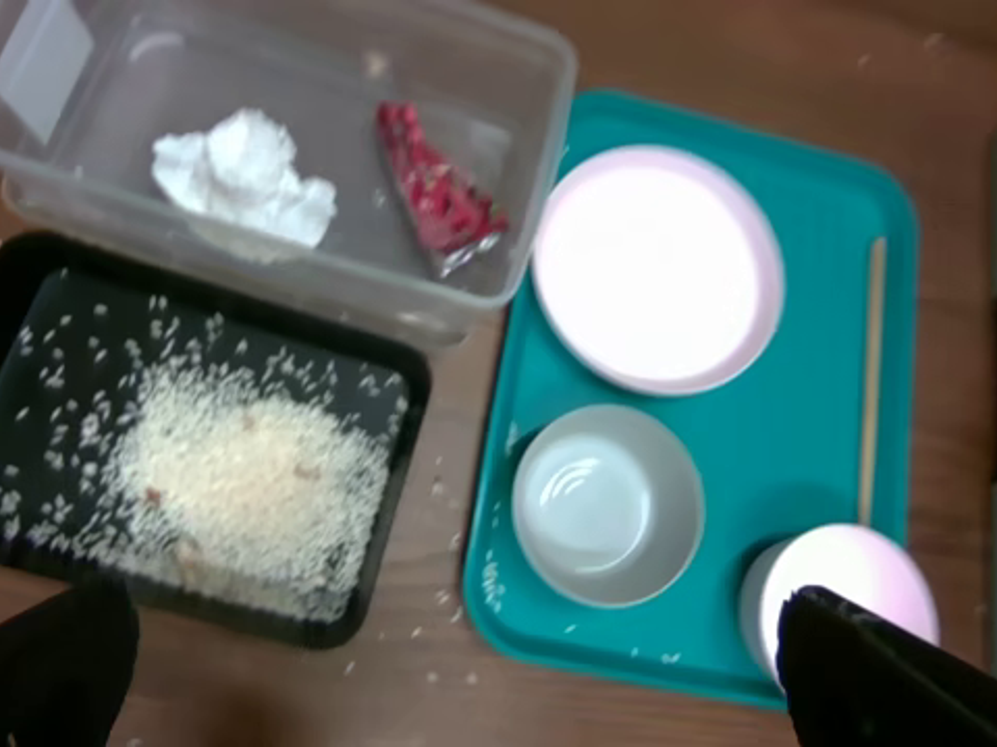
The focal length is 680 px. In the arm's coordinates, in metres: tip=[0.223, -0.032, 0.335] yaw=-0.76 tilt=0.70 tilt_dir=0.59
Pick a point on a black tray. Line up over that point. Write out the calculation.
Black tray: at (50, 279)
Spot straight below the gripper: (361, 548)
Gap right in the image: about -0.202 m
Gap up in the image: about 0.166 m
Image right, in the arm's axes = (cos(yaw), sin(yaw)) = (cos(-0.76), sin(-0.76)) = (0.725, -0.689)
Image up, in the arm's axes = (-sin(yaw), cos(yaw)) = (0.689, 0.725)
Move = gap right * image right + gap up * image up = -0.202 * (0.725, -0.689) + 0.166 * (0.689, 0.725) = (-0.032, 0.260) m
Goal = tip + move = (0.223, -0.032) + (-0.032, 0.260) = (0.191, 0.228) m
Length of the move = sqrt((-0.032)^2 + 0.260^2) = 0.262 m
Lined up before moving (within 0.02 m)? 0.262 >= 0.02, so no
